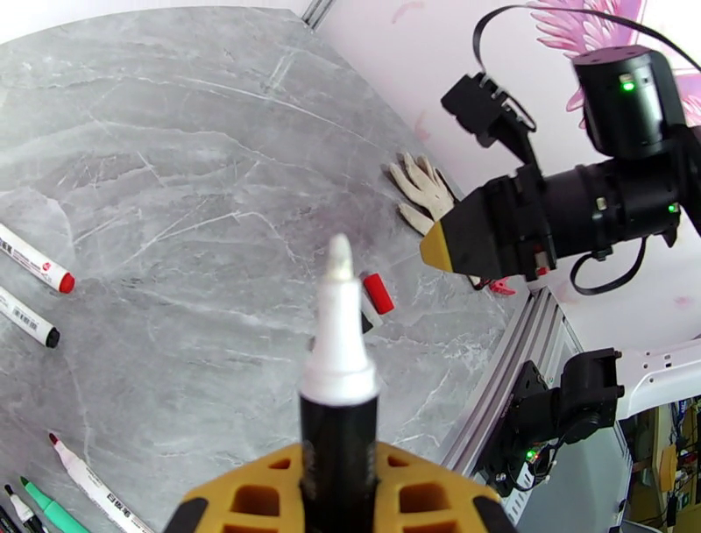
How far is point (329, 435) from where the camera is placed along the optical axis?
6.8 cm

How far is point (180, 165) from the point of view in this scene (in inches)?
12.06

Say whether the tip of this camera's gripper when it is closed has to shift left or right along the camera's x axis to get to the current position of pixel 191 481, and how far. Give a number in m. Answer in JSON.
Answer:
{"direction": "left", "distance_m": 0.104}

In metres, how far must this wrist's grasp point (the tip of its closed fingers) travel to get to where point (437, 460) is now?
0.272

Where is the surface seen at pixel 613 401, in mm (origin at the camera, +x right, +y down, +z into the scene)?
(266, 123, 264)

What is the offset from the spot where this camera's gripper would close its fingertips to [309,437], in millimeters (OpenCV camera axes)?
(-9, -15, -20)

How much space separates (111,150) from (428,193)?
394 mm

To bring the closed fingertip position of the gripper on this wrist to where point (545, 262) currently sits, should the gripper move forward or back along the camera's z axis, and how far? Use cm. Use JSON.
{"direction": "forward", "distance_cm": 10.4}

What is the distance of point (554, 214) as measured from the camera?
0.198 meters

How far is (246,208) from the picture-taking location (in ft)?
1.073

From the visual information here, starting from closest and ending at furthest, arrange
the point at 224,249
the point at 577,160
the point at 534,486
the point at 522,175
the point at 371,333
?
the point at 522,175
the point at 224,249
the point at 371,333
the point at 534,486
the point at 577,160

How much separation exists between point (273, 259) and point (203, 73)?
10.57 inches

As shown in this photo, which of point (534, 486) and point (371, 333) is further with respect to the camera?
point (534, 486)

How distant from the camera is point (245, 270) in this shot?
0.980ft

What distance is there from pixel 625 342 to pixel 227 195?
2.424 feet

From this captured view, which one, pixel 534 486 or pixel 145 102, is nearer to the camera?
pixel 145 102

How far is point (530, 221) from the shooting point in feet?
0.623

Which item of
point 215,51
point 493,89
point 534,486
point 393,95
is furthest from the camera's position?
point 393,95

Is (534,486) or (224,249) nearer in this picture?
(224,249)

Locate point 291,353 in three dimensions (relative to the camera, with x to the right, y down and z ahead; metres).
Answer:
(-0.041, 0.062, 0.288)

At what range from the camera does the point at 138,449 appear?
0.628 feet

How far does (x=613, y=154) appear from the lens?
0.163 meters

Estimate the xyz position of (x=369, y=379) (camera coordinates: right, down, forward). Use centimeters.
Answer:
(0.5, 2.0, 7.0)

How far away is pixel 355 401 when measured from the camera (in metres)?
0.068

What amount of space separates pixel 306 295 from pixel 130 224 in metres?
0.163

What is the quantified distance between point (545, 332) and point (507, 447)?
0.250m

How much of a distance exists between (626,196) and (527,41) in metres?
0.466
